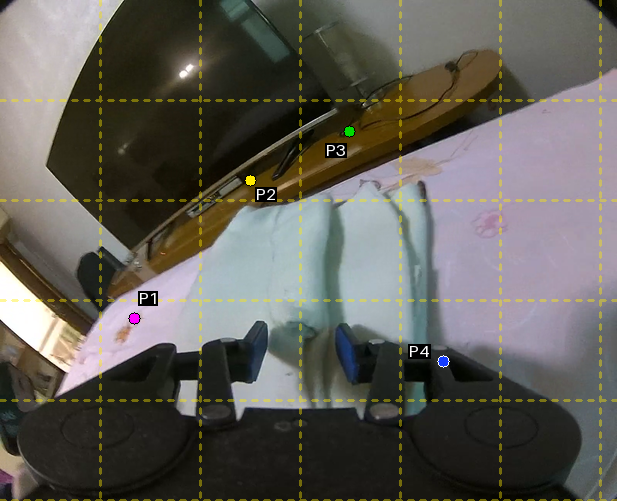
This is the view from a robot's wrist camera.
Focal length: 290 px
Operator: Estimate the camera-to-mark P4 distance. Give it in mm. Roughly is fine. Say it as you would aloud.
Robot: seventy-nine millimetres
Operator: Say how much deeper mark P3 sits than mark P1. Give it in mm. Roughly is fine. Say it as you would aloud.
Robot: one hundred ninety-four millimetres
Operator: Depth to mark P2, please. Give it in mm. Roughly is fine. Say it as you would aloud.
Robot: nine hundred millimetres
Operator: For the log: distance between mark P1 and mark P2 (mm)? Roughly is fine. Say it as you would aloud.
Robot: five hundred eighty-one millimetres
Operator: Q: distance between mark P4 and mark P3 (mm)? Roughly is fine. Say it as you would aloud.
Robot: seven hundred three millimetres
